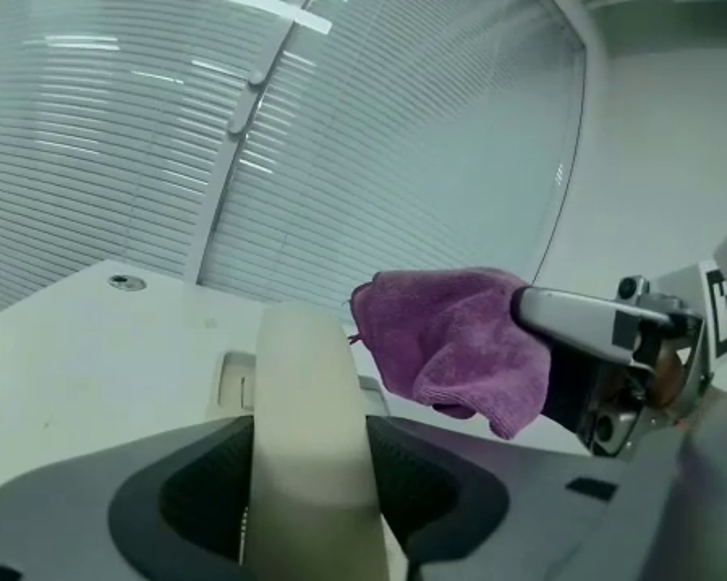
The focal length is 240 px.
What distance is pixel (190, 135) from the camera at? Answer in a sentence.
I'd estimate 35.5 cm.
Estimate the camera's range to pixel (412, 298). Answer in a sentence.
Its depth is about 17.3 cm.
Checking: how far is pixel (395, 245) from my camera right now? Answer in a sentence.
I'd estimate 63.0 cm.
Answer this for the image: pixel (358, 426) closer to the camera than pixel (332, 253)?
Yes.
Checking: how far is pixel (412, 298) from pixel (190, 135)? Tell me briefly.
roughly 50.9 cm
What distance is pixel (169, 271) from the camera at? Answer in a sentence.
I'd estimate 41.4 cm.
